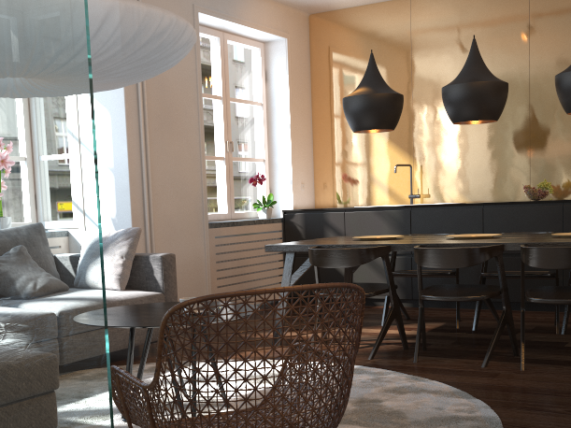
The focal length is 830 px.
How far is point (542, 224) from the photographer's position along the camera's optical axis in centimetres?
664

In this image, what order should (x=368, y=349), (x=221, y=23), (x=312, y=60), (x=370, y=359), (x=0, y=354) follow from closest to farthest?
(x=0, y=354)
(x=370, y=359)
(x=368, y=349)
(x=221, y=23)
(x=312, y=60)

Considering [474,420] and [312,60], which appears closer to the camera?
[474,420]

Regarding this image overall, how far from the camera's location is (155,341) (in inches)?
209

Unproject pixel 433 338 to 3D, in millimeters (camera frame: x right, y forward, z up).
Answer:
(998, 5560, -843)

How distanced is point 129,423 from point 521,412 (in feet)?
5.97

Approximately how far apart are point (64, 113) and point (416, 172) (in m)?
6.54

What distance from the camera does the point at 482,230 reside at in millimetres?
6880

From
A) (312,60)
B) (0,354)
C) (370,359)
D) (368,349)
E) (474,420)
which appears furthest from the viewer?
(312,60)

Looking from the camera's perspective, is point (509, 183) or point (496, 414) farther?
point (509, 183)

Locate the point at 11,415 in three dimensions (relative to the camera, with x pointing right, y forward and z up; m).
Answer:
(-0.57, 1.68, -0.42)

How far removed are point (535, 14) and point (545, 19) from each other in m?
0.09

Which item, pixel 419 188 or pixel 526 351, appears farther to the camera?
pixel 419 188

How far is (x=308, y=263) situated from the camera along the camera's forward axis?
5433 mm

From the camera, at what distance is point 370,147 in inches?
320

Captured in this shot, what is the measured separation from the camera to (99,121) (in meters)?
6.09

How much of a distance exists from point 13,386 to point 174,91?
498cm

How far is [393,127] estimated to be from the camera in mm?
5655

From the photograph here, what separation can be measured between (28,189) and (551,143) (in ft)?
20.8

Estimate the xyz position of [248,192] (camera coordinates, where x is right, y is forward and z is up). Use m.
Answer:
(-2.48, 55.08, 1.42)

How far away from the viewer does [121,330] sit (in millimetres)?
4973

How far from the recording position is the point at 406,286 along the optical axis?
722 centimetres

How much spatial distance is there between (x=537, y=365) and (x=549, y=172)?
312 centimetres
